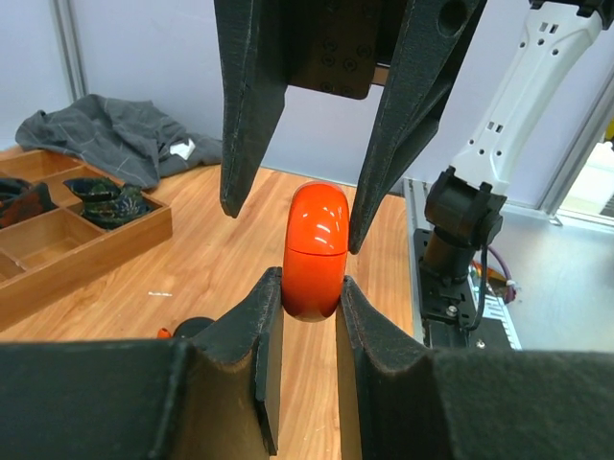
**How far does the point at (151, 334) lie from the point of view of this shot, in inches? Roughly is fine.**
About 15 inches

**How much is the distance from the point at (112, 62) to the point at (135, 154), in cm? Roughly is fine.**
About 28 centimeters

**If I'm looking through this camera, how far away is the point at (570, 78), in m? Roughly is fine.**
About 0.64 meters

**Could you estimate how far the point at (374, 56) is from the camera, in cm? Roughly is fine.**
About 16 centimeters

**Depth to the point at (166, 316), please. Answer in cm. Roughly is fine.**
About 40 centimeters

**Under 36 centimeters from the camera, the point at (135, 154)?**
No

